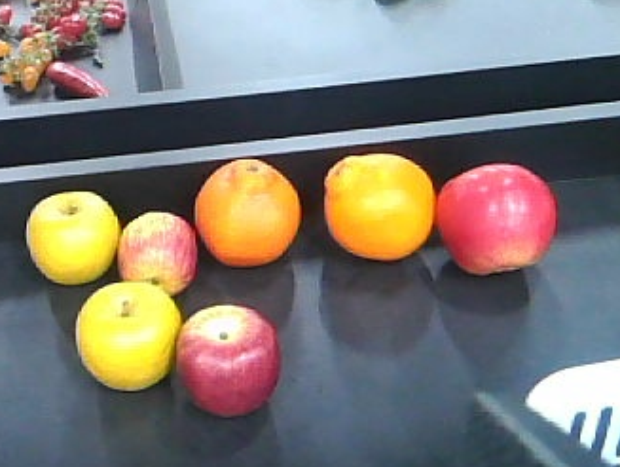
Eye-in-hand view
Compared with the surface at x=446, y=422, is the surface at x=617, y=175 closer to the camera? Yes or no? no
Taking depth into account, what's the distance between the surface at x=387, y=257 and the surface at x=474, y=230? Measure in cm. 7.5 centimetres
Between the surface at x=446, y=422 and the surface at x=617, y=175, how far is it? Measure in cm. 41.9 centimetres
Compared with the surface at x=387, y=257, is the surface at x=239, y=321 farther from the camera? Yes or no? no
